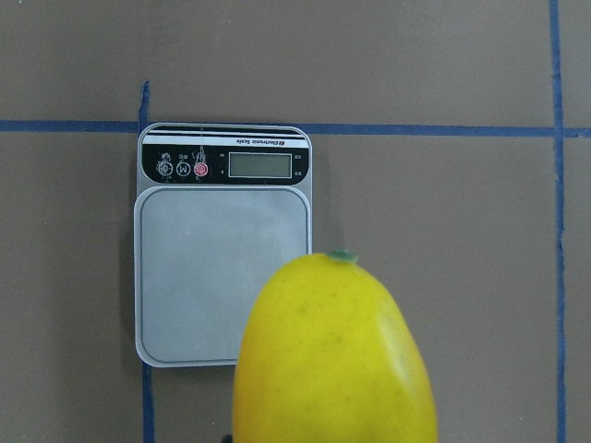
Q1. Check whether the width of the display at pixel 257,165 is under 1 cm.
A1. no

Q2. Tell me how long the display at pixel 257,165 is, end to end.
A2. Best guess, 5.3 cm.

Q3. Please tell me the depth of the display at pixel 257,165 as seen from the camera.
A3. I'd estimate 36.5 cm.

